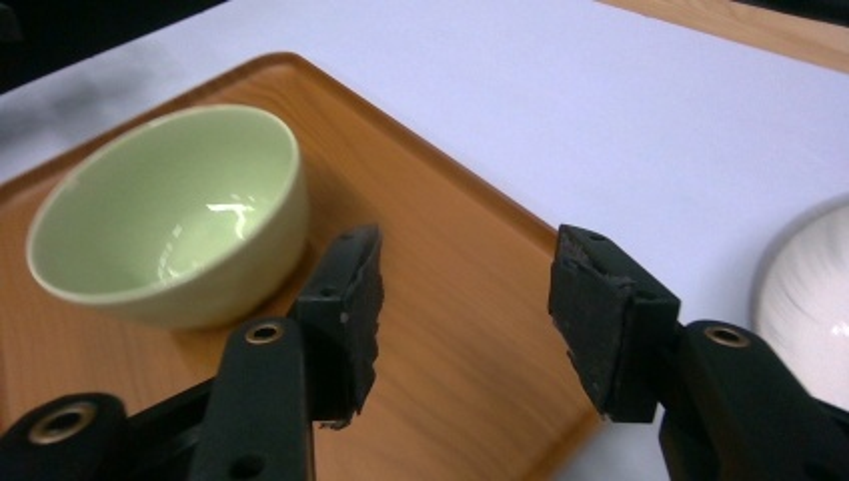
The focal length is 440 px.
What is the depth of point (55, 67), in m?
0.465
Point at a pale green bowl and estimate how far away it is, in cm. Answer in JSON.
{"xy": [167, 241], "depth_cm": 25.2}
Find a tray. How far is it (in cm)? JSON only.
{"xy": [479, 413], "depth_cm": 17.8}
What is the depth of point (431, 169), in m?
0.274
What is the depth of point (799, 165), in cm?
23.8
